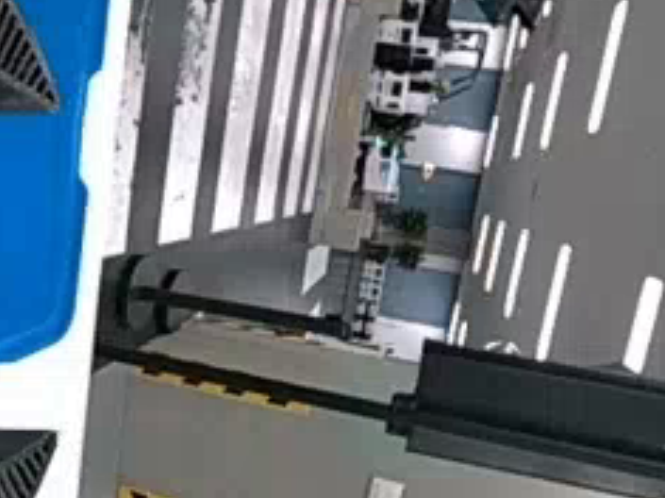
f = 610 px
Which is at a greater distance from the camera, point column 573, row 9 or point column 397, row 335? -> Point column 397, row 335
What distance separates point column 397, row 335 from point column 284, row 315? [metres] -> 10.6 m
Taking point column 496, row 496 as the closer one, how much farther is point column 394, row 4? [metres] -> 4.4 m
How far is it from point column 496, row 496 over to point column 329, row 137? [metres] -> 5.2 m
Tell me which of point column 309, row 352 and point column 284, row 315 is more distant from the lens. -> Point column 309, row 352
Less than 3 m between the lens and point column 329, row 137? Return a boolean. -> False
